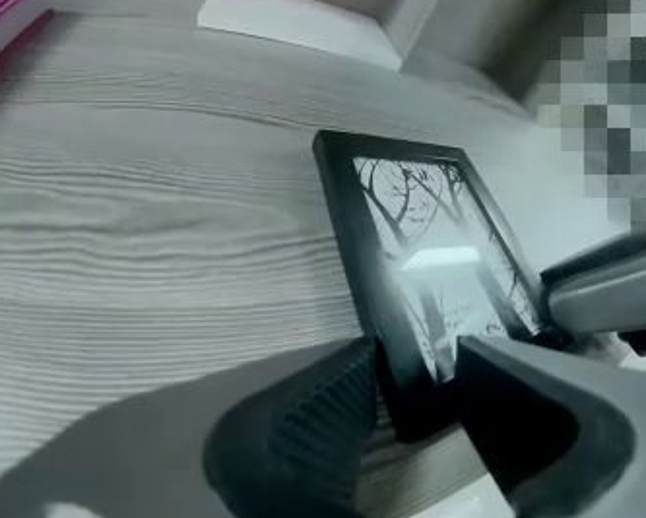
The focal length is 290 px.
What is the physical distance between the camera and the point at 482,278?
0.14m

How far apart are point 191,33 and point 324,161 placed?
0.559ft

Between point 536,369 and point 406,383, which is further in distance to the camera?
point 406,383

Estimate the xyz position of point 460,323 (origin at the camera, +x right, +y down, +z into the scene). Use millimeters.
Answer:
(59, 31, 122)

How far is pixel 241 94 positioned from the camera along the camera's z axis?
6.80 inches

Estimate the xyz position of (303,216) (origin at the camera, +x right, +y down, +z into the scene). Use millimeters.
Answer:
(-10, -20, 144)

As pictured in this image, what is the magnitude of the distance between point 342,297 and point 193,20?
0.26 m

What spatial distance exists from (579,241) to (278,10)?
37.3 centimetres

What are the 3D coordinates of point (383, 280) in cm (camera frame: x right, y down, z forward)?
(2.5, 0.9, 12.3)

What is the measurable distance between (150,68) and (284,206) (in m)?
0.14

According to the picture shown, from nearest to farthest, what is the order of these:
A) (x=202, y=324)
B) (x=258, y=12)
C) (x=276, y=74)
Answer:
(x=202, y=324), (x=276, y=74), (x=258, y=12)

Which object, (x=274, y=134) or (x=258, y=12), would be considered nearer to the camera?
(x=274, y=134)

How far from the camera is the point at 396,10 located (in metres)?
0.25

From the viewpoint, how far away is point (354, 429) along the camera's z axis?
99 mm

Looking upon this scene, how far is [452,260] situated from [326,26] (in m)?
0.28

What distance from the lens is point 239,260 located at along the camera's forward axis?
0.13 m

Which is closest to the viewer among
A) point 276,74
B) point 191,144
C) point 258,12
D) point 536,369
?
point 536,369

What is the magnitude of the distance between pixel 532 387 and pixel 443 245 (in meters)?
0.09

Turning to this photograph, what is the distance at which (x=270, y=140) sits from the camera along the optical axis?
6.33 inches

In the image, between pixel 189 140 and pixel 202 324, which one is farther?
pixel 189 140

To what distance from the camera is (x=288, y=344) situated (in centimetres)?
11.7

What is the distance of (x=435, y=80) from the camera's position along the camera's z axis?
0.27m

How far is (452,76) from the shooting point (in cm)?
29.6
